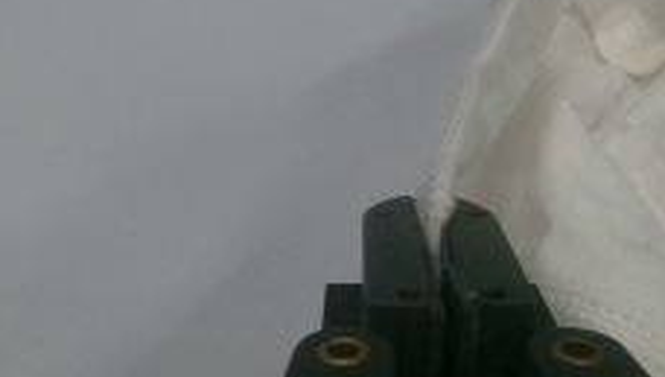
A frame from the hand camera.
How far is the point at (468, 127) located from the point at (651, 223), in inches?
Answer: 1.5 in
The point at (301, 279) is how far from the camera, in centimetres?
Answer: 14.5 cm
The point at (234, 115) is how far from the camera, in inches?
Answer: 6.9 in
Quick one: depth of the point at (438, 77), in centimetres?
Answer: 17.6 cm
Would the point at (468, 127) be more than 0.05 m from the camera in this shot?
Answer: yes
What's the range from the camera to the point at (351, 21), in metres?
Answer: 0.193 m
